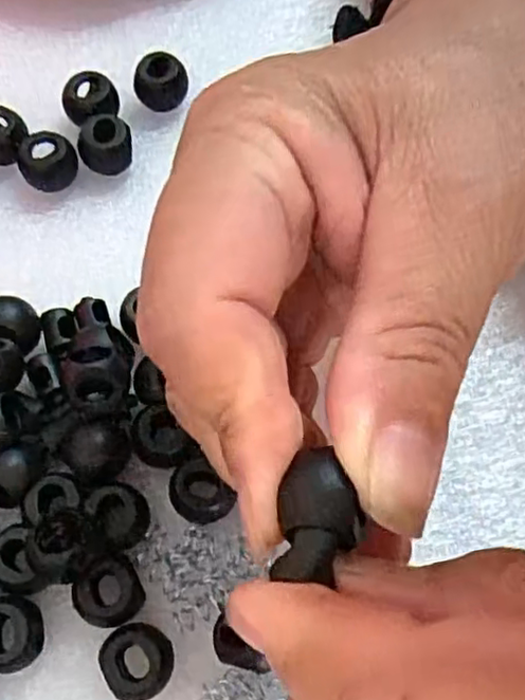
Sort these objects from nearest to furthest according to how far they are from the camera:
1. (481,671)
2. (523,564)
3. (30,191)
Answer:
(481,671)
(523,564)
(30,191)

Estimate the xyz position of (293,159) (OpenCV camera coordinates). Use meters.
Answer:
(0.005, -0.031, 0.116)

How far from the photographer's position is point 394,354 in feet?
0.361

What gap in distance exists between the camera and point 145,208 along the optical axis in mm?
225

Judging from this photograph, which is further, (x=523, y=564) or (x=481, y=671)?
(x=523, y=564)

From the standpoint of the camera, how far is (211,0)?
0.866ft

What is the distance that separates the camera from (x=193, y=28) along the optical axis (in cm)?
25.8

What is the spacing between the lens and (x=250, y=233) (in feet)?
0.361

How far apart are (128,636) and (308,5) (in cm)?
22.8

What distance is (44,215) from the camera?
0.731 feet

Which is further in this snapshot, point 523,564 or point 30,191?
point 30,191

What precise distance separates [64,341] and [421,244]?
0.115 metres

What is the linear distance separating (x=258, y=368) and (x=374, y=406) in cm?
1.9

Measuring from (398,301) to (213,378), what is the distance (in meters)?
0.033

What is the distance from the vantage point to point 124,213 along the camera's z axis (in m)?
0.224

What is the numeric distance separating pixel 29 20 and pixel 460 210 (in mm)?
206

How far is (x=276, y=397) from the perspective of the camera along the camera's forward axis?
108 millimetres

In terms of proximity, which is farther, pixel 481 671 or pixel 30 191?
pixel 30 191

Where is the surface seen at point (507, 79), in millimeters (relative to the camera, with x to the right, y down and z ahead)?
(44, -47, 128)

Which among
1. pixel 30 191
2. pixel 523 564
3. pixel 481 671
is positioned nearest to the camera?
pixel 481 671

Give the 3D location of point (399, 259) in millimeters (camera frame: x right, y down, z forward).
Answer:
(23, -14, 116)

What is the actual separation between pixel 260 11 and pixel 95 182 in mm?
95

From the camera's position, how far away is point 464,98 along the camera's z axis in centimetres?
12.4
